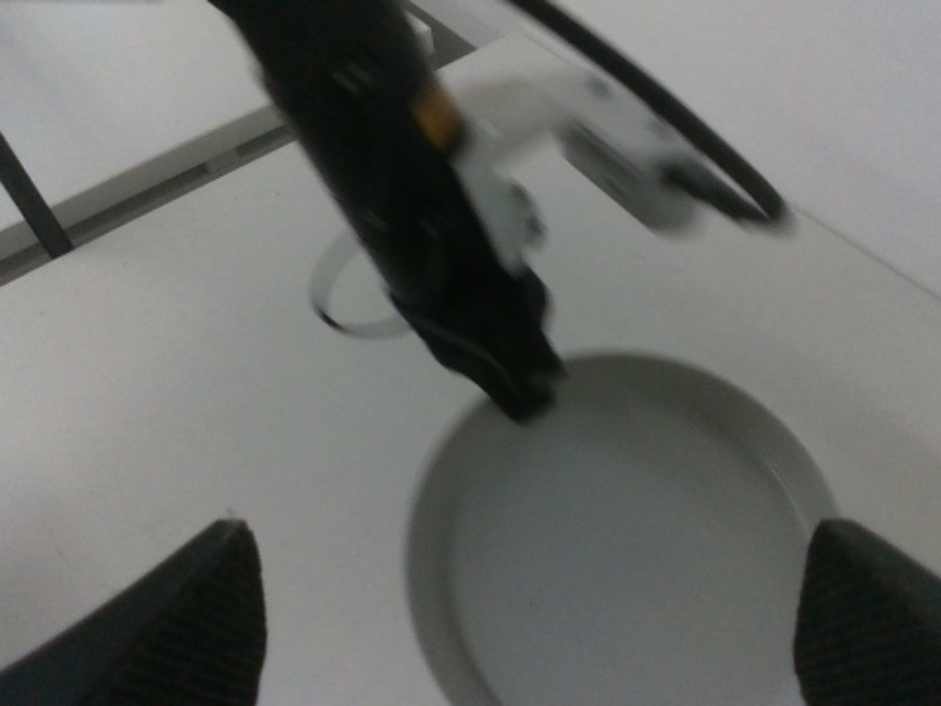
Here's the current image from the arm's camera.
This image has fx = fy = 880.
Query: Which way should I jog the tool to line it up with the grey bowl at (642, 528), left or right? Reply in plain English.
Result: The grey bowl at (642, 528) lies to the gripper's right.
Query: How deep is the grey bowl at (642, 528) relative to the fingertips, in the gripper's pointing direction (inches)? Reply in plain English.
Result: In the gripper's forward direction, the gap from the tips to the grey bowl at (642, 528) measures 12.7in.
